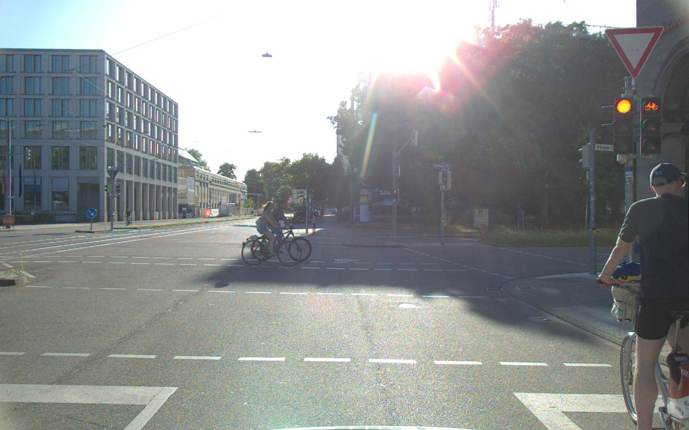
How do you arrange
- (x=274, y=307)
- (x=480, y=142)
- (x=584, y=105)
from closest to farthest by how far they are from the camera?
(x=274, y=307) → (x=480, y=142) → (x=584, y=105)

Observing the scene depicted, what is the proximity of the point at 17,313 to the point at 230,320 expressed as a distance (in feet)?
10.4

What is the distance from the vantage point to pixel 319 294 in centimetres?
1126

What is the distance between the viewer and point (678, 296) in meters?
3.54

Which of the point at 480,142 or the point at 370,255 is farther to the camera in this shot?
the point at 480,142

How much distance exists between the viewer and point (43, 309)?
347 inches

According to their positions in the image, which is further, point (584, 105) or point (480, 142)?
point (584, 105)

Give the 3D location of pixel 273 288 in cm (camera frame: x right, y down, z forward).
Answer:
(-155, 149, 1180)

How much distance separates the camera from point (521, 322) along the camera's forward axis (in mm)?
8758

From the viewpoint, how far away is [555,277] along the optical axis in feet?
46.5

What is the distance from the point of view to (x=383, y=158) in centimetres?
4898

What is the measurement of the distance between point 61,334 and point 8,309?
2.39 meters

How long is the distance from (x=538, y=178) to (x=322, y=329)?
45156 millimetres

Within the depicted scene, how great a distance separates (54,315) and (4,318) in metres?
0.63

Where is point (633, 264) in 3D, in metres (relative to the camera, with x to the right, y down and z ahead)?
(1.94, 0.35, 3.96)

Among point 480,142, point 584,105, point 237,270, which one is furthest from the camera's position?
point 584,105

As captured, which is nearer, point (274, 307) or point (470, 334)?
point (470, 334)

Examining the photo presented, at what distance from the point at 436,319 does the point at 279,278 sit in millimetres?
5626

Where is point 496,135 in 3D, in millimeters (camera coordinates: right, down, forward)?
(10466, -5180, 41544)

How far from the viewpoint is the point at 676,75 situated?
524 inches

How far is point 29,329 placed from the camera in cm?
734

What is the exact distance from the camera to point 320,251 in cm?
2208

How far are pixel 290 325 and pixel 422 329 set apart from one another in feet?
5.99
